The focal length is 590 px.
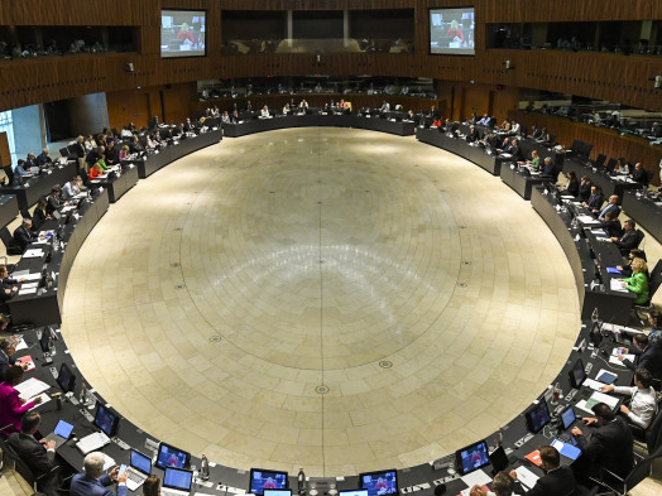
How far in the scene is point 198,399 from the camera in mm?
8007

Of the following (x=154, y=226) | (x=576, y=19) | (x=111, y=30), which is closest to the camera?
(x=154, y=226)

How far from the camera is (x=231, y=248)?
12957mm

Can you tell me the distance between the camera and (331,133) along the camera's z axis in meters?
24.5

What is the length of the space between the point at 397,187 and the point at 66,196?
342 inches

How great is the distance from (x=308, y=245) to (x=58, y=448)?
25.3ft

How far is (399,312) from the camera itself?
10.3 m

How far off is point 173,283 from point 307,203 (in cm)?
522

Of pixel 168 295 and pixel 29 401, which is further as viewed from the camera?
pixel 168 295

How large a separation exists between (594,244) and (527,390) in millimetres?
4188

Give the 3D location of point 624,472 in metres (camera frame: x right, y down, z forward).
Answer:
(2.82, 2.16, 5.83)

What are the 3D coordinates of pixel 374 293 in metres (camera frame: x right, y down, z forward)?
(0.79, 0.83, 11.00)

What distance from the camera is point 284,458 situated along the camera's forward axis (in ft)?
22.8

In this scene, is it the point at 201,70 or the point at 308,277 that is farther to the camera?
the point at 201,70

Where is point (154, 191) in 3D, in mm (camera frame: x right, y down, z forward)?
(-5084, -1643, 16956)

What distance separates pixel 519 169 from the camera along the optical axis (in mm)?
16492

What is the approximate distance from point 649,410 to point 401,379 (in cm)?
320

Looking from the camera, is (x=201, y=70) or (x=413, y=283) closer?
(x=413, y=283)

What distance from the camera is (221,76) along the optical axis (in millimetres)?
25773

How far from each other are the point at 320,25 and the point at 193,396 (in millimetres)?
23460

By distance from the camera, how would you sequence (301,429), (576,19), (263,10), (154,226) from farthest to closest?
(263,10), (576,19), (154,226), (301,429)

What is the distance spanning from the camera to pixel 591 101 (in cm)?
2083

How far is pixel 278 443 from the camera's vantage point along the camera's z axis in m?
7.21
